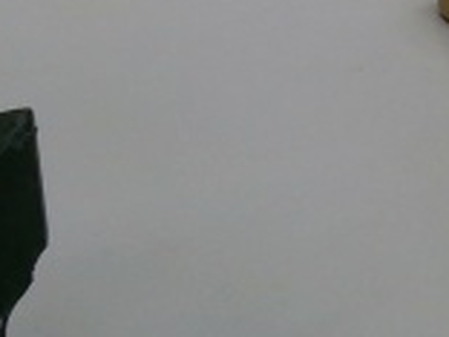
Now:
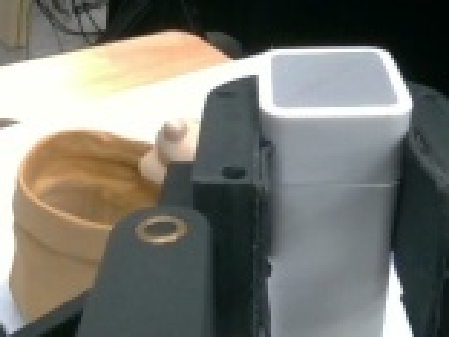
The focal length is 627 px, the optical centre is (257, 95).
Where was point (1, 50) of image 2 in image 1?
out of view
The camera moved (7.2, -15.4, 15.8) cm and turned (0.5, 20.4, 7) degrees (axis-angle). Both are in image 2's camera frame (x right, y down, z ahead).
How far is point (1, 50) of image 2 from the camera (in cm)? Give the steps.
Match in image 1: out of view, so can't triangulate
Estimated depth ≈ 167.3 cm
